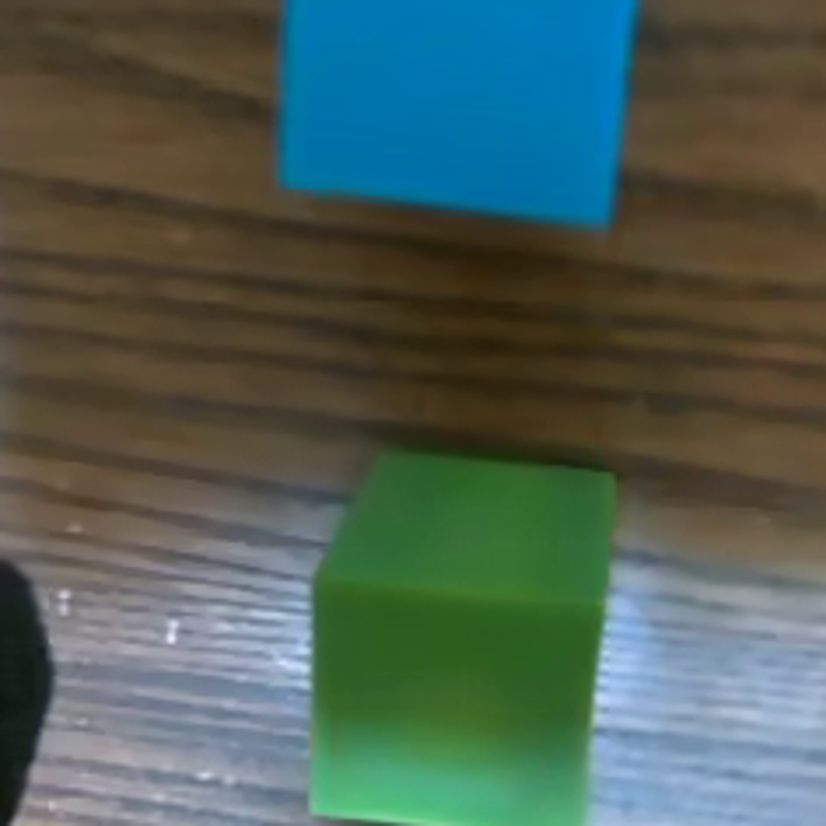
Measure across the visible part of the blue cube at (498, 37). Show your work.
Physical size ≈ 2.7 cm
Edges: (285, 13), (629, 53)
Size in the image = √((629 - 285)² + (53 - 13)²) = 346 px
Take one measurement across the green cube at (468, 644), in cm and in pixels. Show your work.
Physical size ≈ 2.5 cm
Edges: (318, 630), (597, 657)
Size in the image = √((597 - 318)² + (657 - 630)²) = 280 px
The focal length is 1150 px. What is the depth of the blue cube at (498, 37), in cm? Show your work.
Distance from the camera = focal length × physical size / size in the image = 1150 × 2.7 / 346 = 9.0 cm
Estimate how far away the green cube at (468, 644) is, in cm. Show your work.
Distance from the camera = focal length × physical size / size in the image = 1150 × 2.5 / 280 = 10.3 cm
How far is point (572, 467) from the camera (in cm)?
12.4
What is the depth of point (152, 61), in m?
0.117
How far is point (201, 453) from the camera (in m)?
0.126
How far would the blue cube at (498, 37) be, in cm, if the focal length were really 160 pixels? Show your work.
Distance from the camera = focal length × physical size / size in the image = 160 × 2.7 / 346 = 1.2 cm
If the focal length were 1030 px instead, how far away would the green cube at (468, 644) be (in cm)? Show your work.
Distance from the camera = focal length × physical size / size in the image = 1030 × 2.5 / 280 = 9.2 cm
